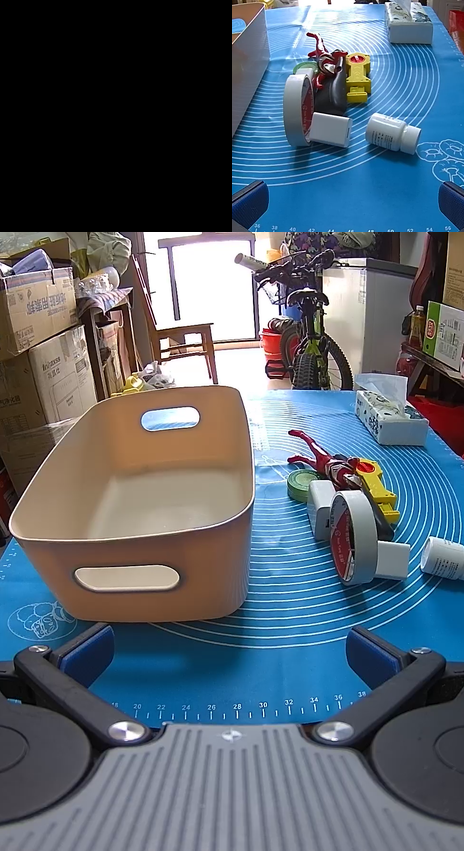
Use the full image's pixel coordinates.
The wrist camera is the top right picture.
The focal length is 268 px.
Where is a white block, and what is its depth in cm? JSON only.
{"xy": [331, 129], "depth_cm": 30.9}
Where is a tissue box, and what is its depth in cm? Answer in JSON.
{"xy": [408, 27], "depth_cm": 49.7}
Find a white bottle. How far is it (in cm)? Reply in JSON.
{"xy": [392, 133], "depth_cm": 29.8}
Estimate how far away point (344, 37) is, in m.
0.553
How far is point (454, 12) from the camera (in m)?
1.145
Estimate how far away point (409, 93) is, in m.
0.402
